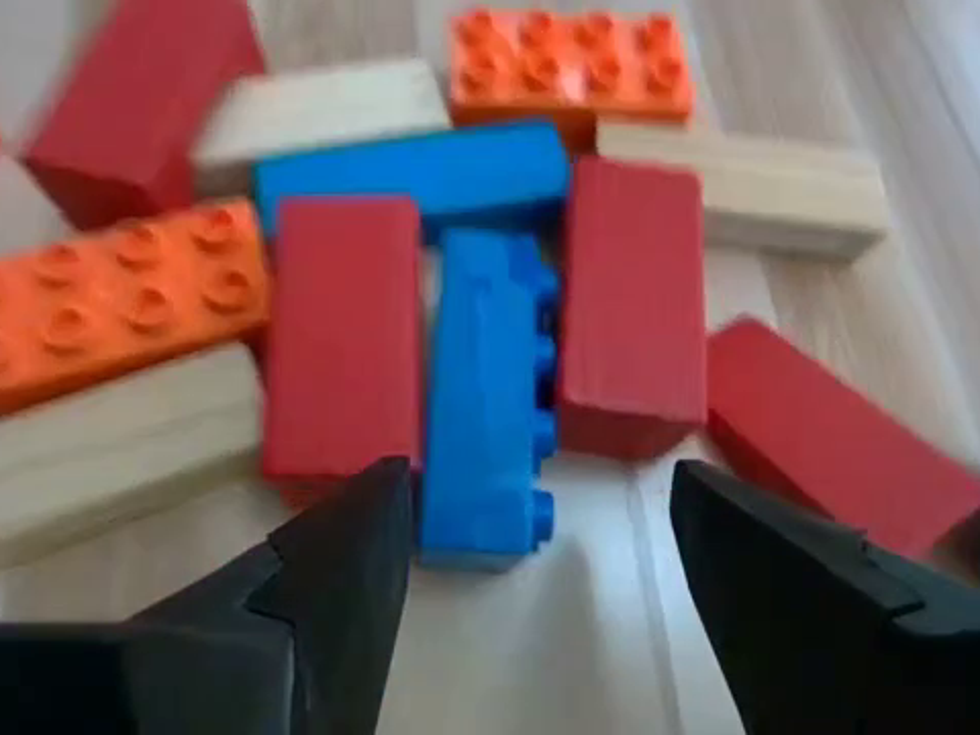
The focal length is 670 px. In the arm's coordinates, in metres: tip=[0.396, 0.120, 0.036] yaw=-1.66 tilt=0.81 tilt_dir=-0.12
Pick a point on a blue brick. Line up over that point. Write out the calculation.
Blue brick: at (491, 388)
Where the gripper would land: (543, 497)
Error right in the image ≈ -0.009 m
Error up in the image ≈ 0.020 m
Image right, in the arm's axes = (cos(yaw), sin(yaw)) = (cos(-1.66), sin(-1.66)) = (-0.089, -0.996)
Image up, in the arm's axes = (-sin(yaw), cos(yaw)) = (0.996, -0.089)
Move = error right × image right + error up × image up = -0.009 × (-0.089, -0.996) + 0.020 × (0.996, -0.089) = (0.021, 0.007) m
Target = tip + move = (0.396, 0.120) + (0.021, 0.007) = (0.417, 0.127) m
Length of the move = √(0.021² + 0.007²) = 0.022 m
Lined up already (within 0.02 m)? 0.022 ≥ 0.02, so no
